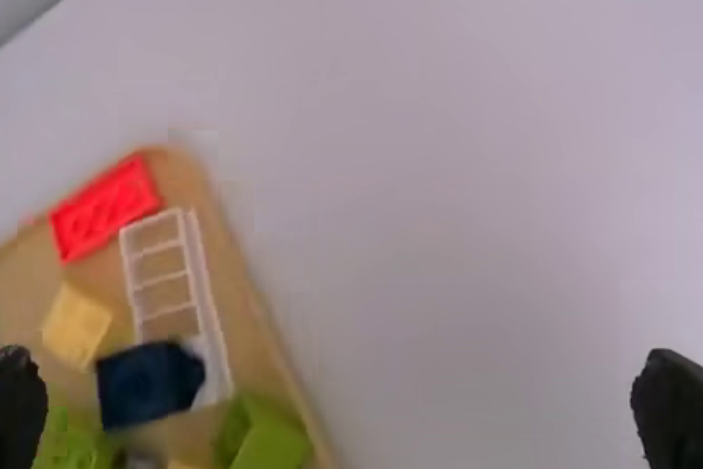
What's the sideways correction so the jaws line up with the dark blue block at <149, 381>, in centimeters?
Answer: Something like 7.9cm left.
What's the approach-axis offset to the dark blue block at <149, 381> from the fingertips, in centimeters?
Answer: I'd say 12.5cm.
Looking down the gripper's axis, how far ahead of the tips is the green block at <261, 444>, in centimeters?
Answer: The green block at <261, 444> is 11.4cm ahead.
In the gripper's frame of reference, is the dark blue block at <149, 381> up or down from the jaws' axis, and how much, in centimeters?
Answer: It's 13.0cm down in the gripper's frame.
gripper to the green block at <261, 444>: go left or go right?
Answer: That's left.
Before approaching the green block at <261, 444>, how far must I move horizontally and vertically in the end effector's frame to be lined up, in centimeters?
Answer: You'd move 3.1cm left and 15.5cm down.
